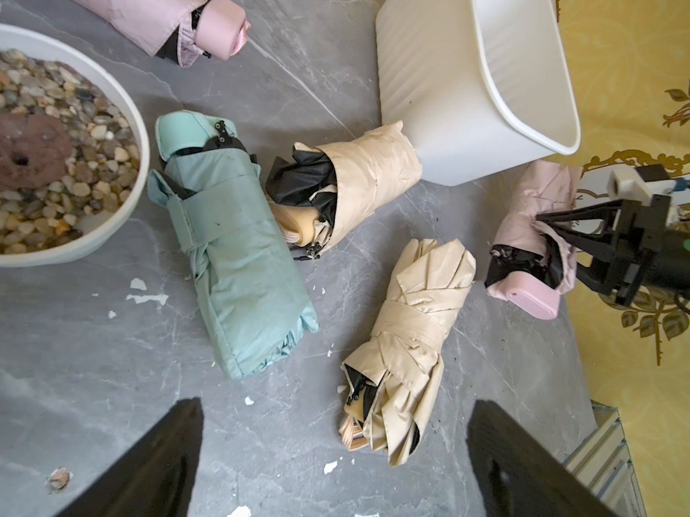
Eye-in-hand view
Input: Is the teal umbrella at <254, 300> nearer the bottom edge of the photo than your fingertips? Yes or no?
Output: No
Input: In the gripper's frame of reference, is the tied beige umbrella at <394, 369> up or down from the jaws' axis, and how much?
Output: Down by 11.1 cm
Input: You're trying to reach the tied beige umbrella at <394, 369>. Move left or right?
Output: Right
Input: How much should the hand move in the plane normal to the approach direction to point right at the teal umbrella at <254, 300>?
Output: Left by 4.7 cm / down by 3.3 cm
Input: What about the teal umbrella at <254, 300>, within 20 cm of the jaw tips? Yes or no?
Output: Yes
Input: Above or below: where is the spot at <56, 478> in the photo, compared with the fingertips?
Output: Below
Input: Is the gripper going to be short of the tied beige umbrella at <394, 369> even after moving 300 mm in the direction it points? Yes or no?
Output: No
